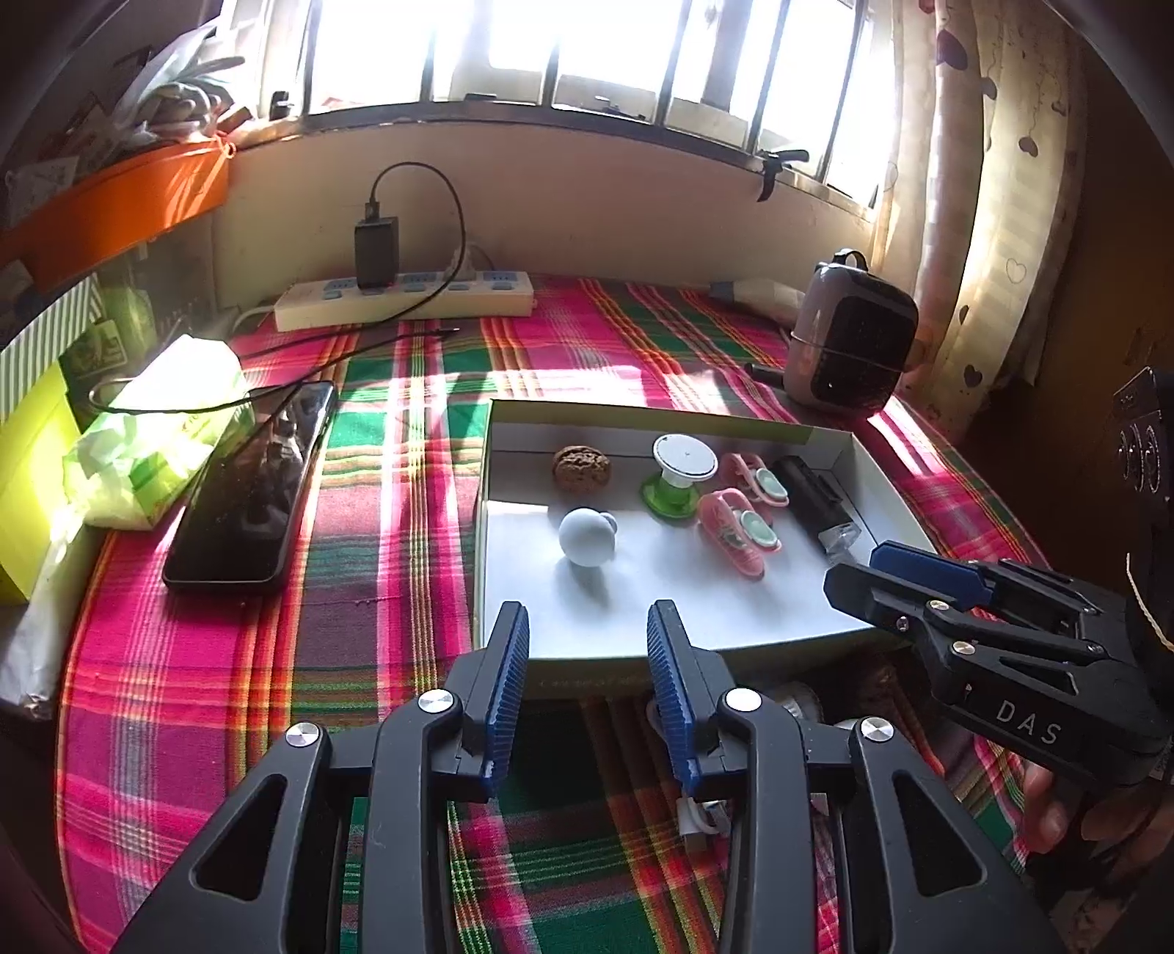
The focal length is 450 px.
Input: If the brown heater were shoved to the right across the picture, would it head toward the edge or the middle?
A: the edge
B: the middle
Output: A: the edge
Input: Suppose the image is cut in two down the middle and only the left piece is saved. Is the brown heater in the saved piece?
A: yes
B: no
Output: B: no
Input: Shooting from very close at one fixed distance, which of the brown heater or the white knob would need more photos stitched together to cover all of it?
A: the brown heater
B: the white knob
Output: A: the brown heater
Input: Would a gripper moving from the power strip to the white knob need to go rightward in the frame?
A: no
B: yes
Output: B: yes
Input: If a spotlight crossed the photo starting at the right edge, would it light the power strip after or before lighting the centre?
A: after
B: before
Output: A: after
Input: Keeping the white knob visible while masking the black phone, from which side of the image should a card slide in: right or left?
A: right
B: left
Output: B: left
